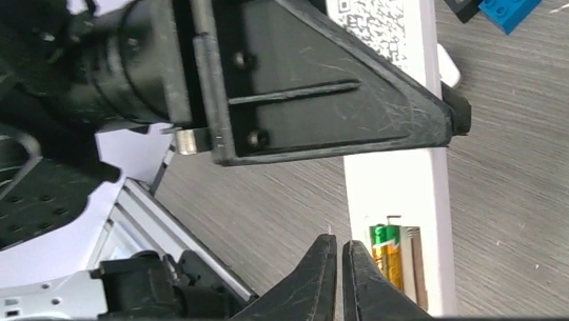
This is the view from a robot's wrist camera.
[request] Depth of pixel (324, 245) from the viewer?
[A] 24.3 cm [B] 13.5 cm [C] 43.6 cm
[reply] [B]
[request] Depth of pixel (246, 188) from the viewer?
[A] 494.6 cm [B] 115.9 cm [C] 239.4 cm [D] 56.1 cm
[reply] [D]
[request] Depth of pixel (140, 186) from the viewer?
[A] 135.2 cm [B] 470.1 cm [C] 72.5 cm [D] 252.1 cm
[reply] [C]
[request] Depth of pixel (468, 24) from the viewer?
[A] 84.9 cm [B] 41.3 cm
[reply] [B]
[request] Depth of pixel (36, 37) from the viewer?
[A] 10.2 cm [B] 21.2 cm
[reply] [B]
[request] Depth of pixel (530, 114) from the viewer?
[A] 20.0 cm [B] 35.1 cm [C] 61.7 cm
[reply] [B]
